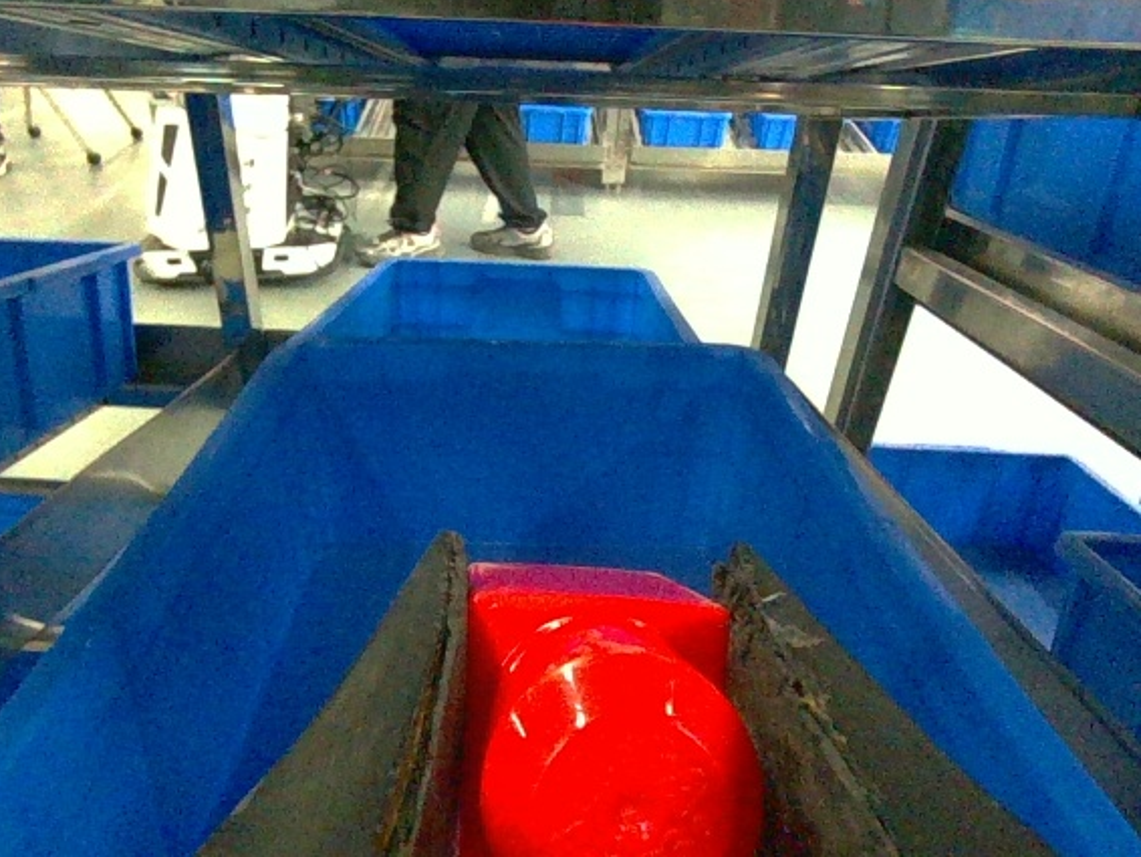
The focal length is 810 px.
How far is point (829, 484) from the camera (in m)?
0.404
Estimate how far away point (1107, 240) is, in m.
0.683
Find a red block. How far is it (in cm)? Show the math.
Position in the image: (597, 726)
Opposite edges: (466, 709), (734, 709)
Span in pixels = 734 - 466 = 268 px
Real span ~ 2.5 cm
Distance from the camera = focal length * real span / span in pixels = 810 * 2.5 / 268 = 7.6 cm
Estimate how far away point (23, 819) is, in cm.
23.7
